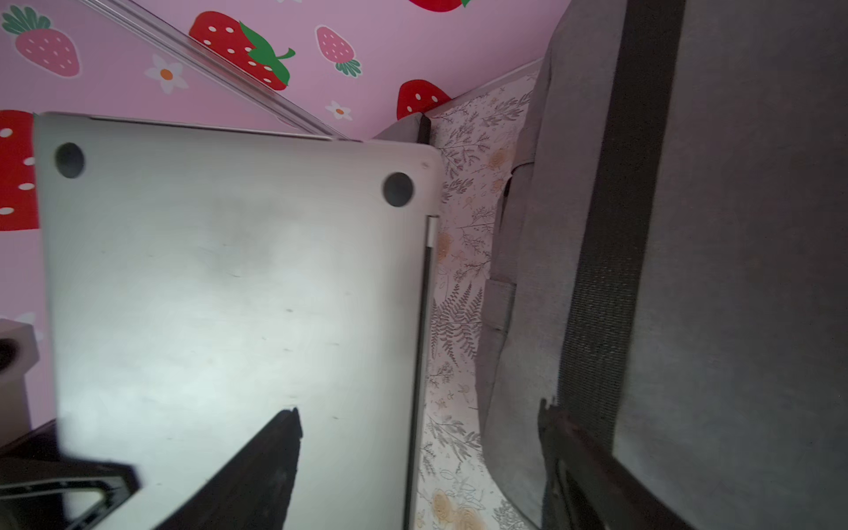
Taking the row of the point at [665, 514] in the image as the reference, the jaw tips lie above it.
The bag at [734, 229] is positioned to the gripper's right.
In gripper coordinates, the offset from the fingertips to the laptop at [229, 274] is 9.6 cm to the left, 1.5 cm up and 6.7 cm forward.
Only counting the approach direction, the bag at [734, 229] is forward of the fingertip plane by 7.9 cm.
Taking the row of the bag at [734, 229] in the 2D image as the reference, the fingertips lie below it.
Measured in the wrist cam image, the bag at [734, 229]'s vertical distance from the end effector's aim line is 3.4 cm up.
